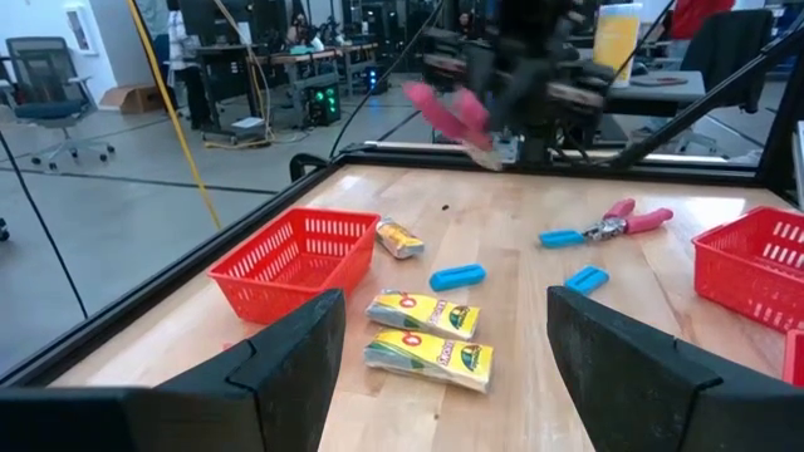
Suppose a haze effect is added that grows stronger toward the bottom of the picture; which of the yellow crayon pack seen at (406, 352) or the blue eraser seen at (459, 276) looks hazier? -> The yellow crayon pack.
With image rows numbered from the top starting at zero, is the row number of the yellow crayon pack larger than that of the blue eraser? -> Yes.
